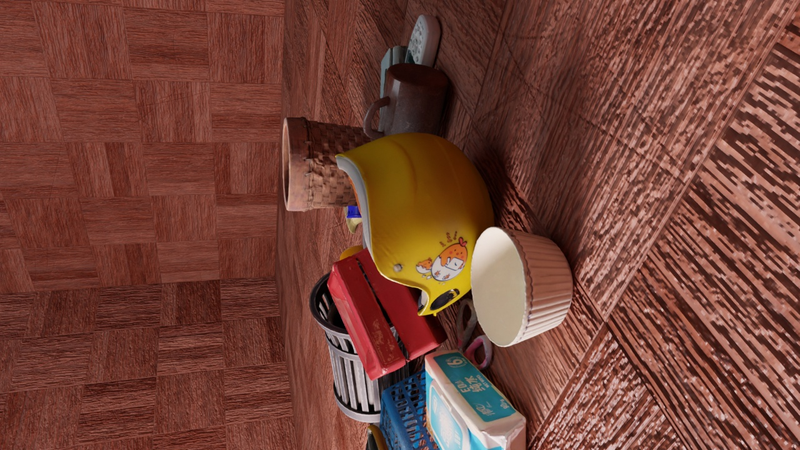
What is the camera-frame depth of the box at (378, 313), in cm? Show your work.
Opposite edges: (357, 252), (411, 361)
True size parallel to the image plane ~ 16.1 cm
Apparent size = sqrt((411 - 357)**2 + (361 - 252)**2) = 122 px
Focal length ~ 570 px
Distance = focal length * true size / apparent size = 570 * 16.1 / 122 = 75.2 cm
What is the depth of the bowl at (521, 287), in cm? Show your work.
Opposite edges: (507, 229), (507, 346)
True size parallel to the image plane ~ 11.5 cm
Apparent size = 346 - 229 = 117 px
Distance = focal length * true size / apparent size = 570 * 11.5 / 117 = 56.0 cm
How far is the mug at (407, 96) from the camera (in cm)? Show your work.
Opposite edges: (367, 110), (444, 110)
True size parallel to the image plane ~ 10.9 cm
Apparent size = 444 - 367 = 77 px
Distance = focal length * true size / apparent size = 570 * 10.9 / 77 = 80.7 cm
